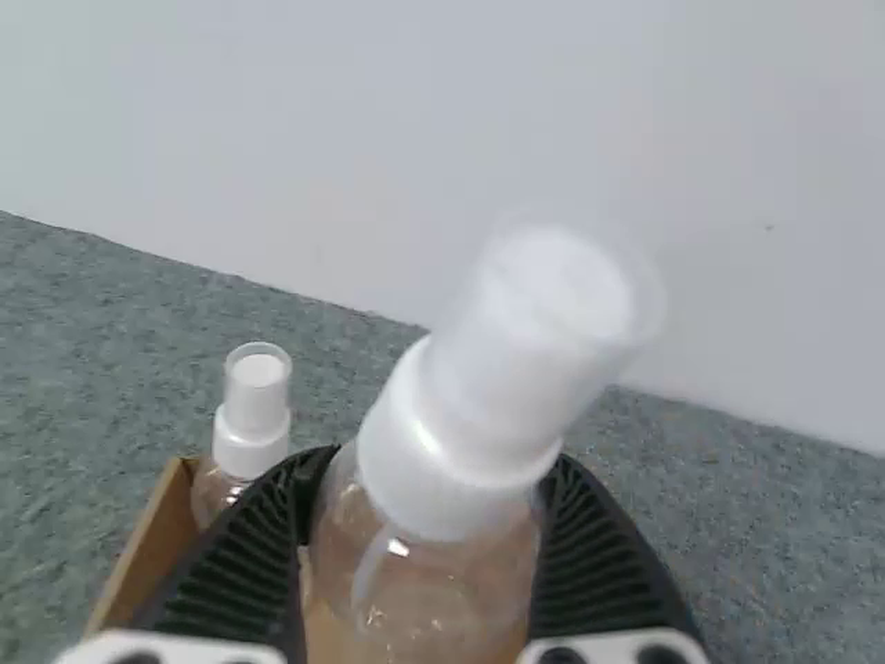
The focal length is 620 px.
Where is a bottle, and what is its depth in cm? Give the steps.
Pixel: (250, 432)
Edge pixels: (214, 430), (287, 450)
Apparent span = √((287 - 214)² + (450 - 430)²) = 76 px
Real span ≈ 2.8 cm
Depth = focal length × real span / apparent span = 620 × 2.8 / 76 = 22.8 cm
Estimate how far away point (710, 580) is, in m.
0.372
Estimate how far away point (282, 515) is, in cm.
10.3
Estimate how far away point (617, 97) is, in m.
0.335
